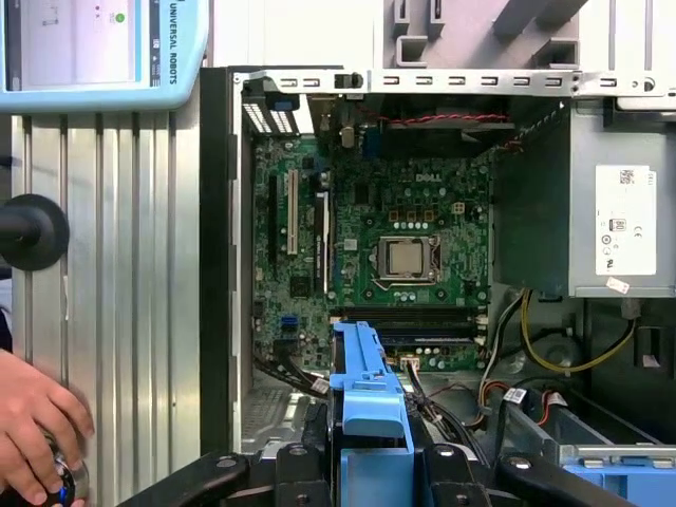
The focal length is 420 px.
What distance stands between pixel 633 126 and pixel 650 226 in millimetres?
72

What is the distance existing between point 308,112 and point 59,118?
290 millimetres

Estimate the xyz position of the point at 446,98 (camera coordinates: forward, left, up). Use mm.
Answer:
(284, -75, 109)

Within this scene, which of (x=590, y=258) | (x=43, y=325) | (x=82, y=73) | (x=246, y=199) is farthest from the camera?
(x=43, y=325)

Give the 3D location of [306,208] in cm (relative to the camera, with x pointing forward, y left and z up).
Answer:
(43.2, 3.1, 5.2)

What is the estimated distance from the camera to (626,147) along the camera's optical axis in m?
0.293

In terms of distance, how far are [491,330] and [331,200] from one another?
22.2 cm

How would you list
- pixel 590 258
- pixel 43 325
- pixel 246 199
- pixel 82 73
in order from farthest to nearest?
pixel 43 325, pixel 82 73, pixel 246 199, pixel 590 258

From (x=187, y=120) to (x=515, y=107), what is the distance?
0.331 m

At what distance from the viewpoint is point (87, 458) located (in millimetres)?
460

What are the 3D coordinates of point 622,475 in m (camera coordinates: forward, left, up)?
(0.285, -0.197, -0.149)

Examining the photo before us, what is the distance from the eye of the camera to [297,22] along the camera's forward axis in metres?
0.449

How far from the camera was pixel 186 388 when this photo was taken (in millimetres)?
458

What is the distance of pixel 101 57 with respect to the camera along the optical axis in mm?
422

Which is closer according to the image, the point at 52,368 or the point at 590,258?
the point at 590,258

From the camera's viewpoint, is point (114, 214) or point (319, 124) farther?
point (114, 214)

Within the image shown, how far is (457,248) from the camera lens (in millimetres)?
435

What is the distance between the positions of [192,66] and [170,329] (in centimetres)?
27.5

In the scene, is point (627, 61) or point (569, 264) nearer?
point (569, 264)

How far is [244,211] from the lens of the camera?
1.227 ft

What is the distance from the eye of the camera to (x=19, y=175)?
0.454m

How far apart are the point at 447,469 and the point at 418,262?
1.099 ft

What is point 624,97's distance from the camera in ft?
0.921
